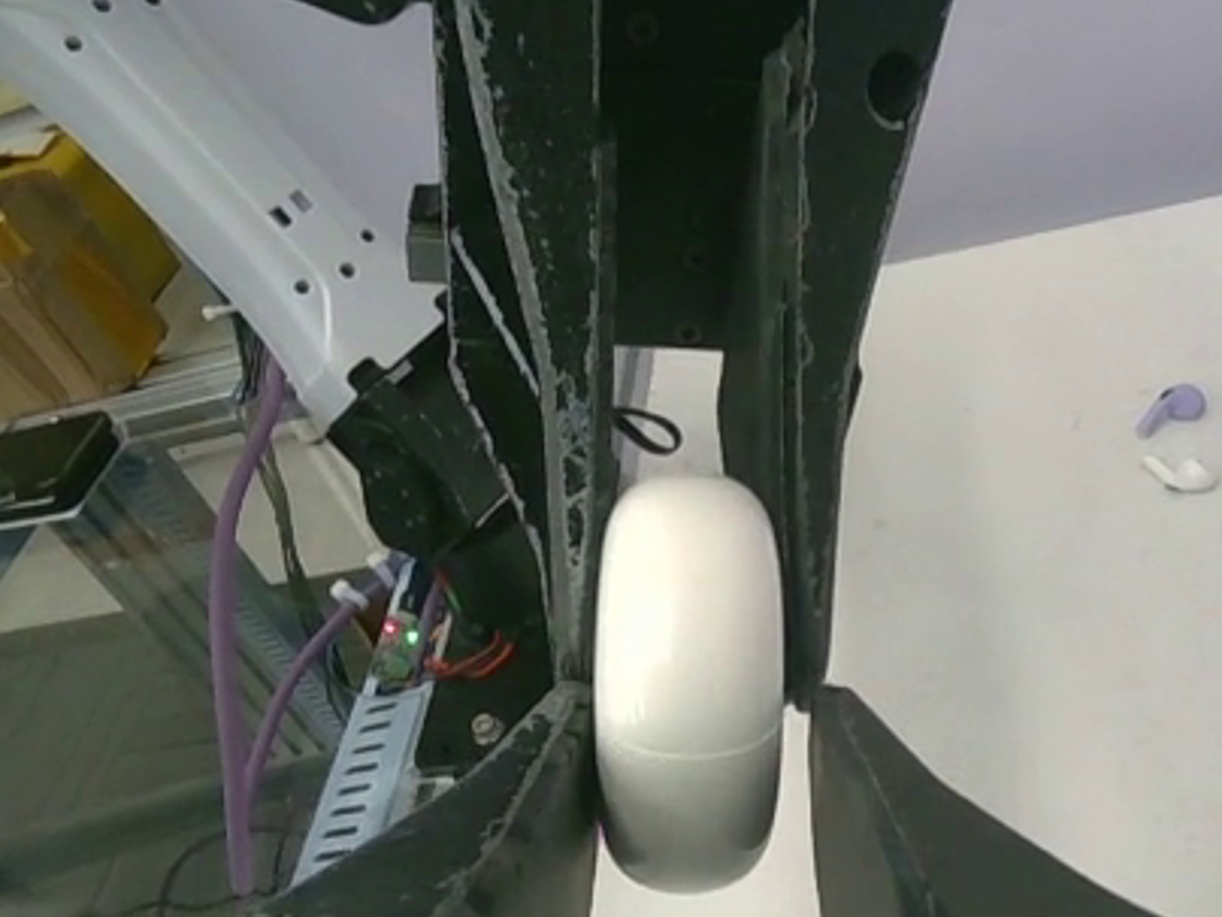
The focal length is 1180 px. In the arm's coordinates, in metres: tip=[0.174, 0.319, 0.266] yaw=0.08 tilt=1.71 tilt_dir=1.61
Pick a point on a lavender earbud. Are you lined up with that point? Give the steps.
Lavender earbud: pixel (1181, 400)
Where the gripper would land if lowered vertically: below the picture
Error right in the picture ≈ 0.147 m
Error up in the picture ≈ 0.336 m
Picture right, in the arm's axes = (cos(yaw), sin(yaw)) = (cos(0.08), sin(0.08)) = (0.997, 0.080)
Picture up, in the arm's axes = (-sin(yaw), cos(yaw)) = (-0.080, 0.997)
Move = error right · picture right + error up · picture up = 0.147 · (0.997, 0.080) + 0.336 · (-0.080, 0.997) = (0.120, 0.347) m
Goal = tip + move = (0.174, 0.319) + (0.120, 0.347) = (0.294, 0.666) m
Distance to move = √(0.120² + 0.347²) = 0.367 m
Lined up (within 0.02 m)? 0.367 ≥ 0.02, so no
